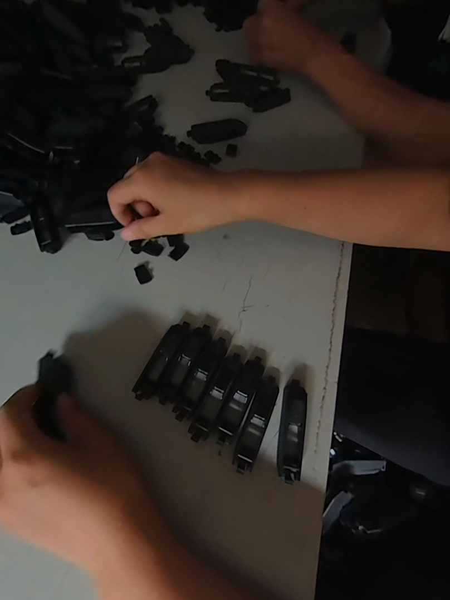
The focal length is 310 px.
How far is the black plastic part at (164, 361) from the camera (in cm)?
27.0
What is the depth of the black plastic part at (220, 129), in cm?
39.7
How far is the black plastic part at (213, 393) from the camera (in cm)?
25.6
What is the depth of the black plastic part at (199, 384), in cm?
26.2
